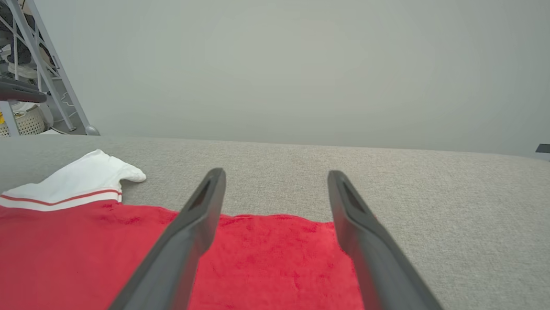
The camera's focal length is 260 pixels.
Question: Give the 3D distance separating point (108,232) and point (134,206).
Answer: ~3.1 cm.

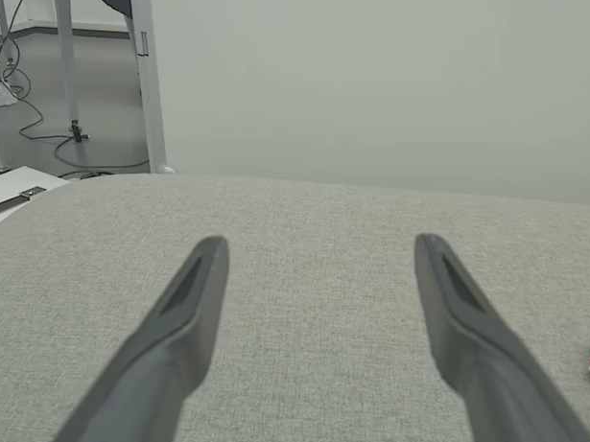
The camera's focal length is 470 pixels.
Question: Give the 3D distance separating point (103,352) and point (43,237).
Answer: ~15.5 cm.

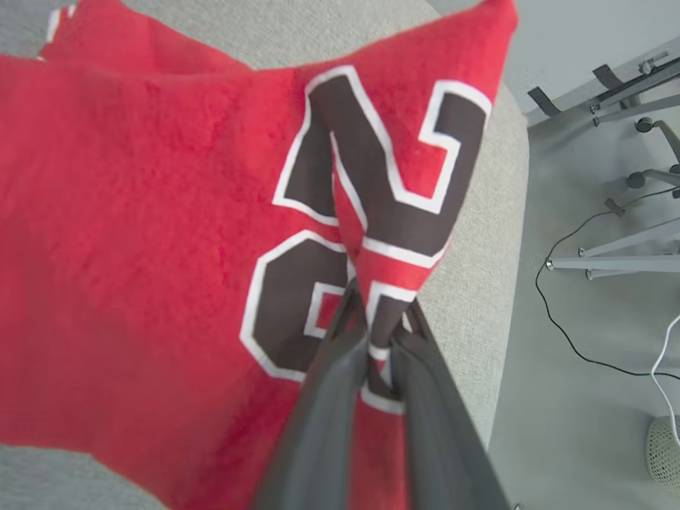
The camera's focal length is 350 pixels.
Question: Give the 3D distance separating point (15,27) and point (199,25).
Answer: ~8.4 cm.

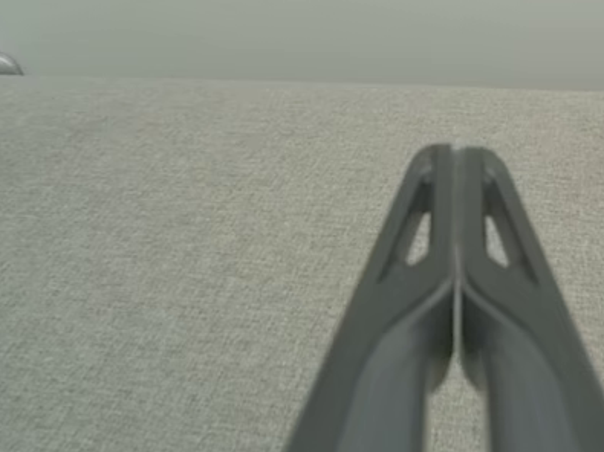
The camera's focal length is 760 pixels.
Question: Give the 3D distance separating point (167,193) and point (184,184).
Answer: ~0.9 cm.

